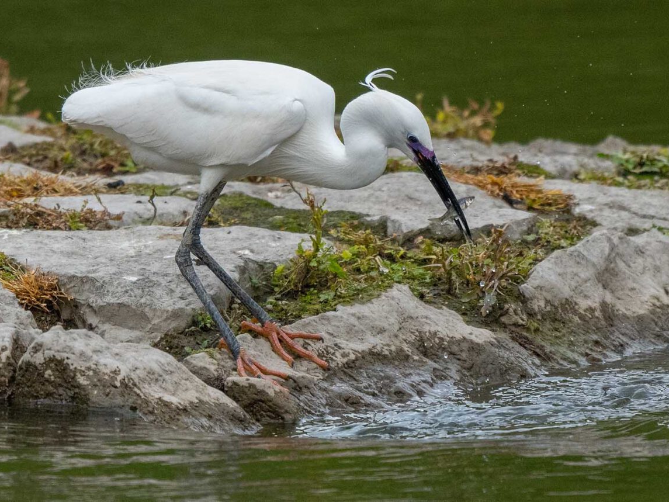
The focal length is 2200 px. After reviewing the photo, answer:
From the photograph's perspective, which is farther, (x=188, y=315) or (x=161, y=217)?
(x=161, y=217)

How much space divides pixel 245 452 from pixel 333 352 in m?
2.11

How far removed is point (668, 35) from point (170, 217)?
40.6ft

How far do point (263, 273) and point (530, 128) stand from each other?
427 inches

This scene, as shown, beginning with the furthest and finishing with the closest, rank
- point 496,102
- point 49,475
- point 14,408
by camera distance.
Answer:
1. point 496,102
2. point 14,408
3. point 49,475

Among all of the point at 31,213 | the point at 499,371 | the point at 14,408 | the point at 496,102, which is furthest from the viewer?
the point at 496,102

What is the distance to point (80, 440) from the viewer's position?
25.2 feet

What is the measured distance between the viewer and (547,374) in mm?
10194

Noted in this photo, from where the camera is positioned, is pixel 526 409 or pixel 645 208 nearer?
pixel 526 409

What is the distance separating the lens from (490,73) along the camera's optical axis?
2259 centimetres

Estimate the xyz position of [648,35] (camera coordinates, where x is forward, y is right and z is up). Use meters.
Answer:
(24.04, 3.43, 2.35)

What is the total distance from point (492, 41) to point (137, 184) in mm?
9799

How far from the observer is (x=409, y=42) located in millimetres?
23514

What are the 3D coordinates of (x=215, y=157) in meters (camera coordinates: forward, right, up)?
(10.24, -0.55, 0.43)

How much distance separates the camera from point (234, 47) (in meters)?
23.2

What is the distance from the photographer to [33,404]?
8408 mm

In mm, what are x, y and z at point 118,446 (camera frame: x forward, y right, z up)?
(7505, -736, -667)

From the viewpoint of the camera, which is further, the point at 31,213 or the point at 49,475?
the point at 31,213

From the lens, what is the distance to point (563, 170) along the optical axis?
643 inches

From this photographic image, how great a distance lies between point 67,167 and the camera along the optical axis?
15.4 m

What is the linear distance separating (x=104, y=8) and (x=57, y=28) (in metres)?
0.72

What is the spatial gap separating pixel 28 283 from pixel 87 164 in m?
5.69

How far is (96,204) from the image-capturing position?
12901 millimetres
